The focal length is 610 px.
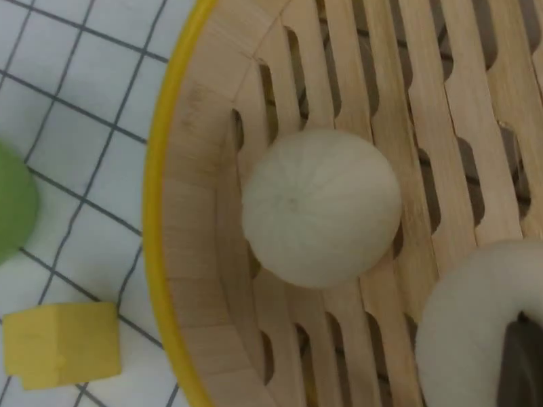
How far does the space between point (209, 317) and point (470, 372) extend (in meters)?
0.123

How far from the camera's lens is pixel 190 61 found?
22.7cm

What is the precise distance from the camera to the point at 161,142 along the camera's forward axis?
0.225m

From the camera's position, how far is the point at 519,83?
199 millimetres

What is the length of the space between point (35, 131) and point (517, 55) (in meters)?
0.270

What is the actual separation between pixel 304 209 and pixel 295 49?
0.264 ft

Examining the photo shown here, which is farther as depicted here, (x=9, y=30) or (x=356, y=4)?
(x=9, y=30)

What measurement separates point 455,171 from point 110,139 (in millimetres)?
195

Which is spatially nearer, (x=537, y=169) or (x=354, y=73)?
(x=537, y=169)

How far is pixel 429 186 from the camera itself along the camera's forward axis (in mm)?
214

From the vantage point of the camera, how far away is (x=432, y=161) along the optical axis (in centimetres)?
20.9

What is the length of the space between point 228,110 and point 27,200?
0.110 metres

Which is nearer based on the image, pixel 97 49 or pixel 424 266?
pixel 424 266

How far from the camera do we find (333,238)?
19.0 centimetres

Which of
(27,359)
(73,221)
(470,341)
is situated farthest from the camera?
(73,221)

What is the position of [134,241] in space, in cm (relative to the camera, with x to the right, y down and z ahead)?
(-6.8, 1.9, 31.1)

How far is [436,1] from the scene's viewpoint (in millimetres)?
221

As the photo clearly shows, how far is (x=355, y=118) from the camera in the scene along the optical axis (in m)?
0.224

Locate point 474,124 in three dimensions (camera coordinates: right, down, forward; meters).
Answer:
(0.068, -0.026, 0.203)

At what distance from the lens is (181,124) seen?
0.755ft

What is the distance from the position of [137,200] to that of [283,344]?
0.127m

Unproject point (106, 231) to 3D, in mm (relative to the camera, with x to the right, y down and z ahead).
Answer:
(-84, 15, 322)

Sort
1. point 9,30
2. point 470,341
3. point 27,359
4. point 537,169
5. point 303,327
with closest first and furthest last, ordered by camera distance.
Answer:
point 470,341
point 537,169
point 303,327
point 27,359
point 9,30
